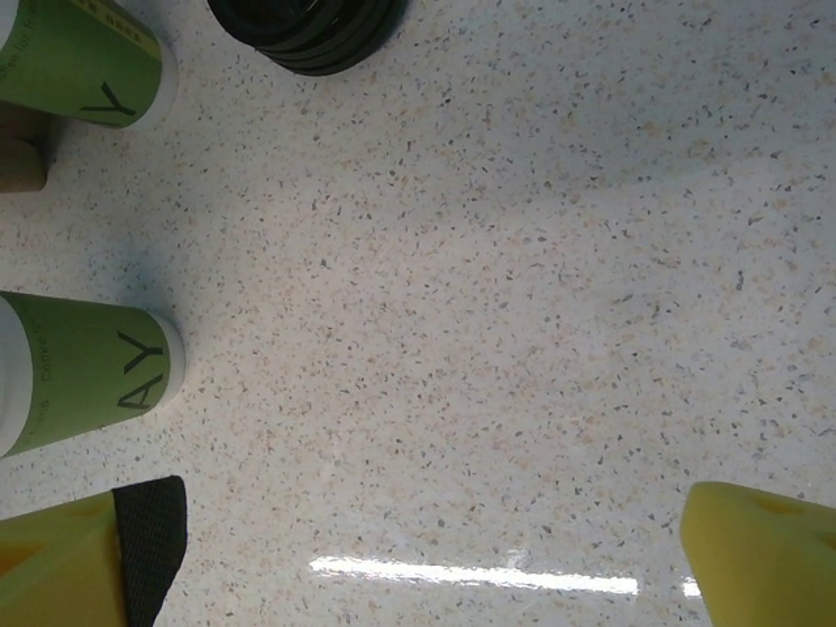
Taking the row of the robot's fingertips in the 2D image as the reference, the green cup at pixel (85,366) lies above it.
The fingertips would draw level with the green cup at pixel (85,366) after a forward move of 13.6 cm.
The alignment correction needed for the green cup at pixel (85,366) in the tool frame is 16.0 cm left and 5.4 cm down.
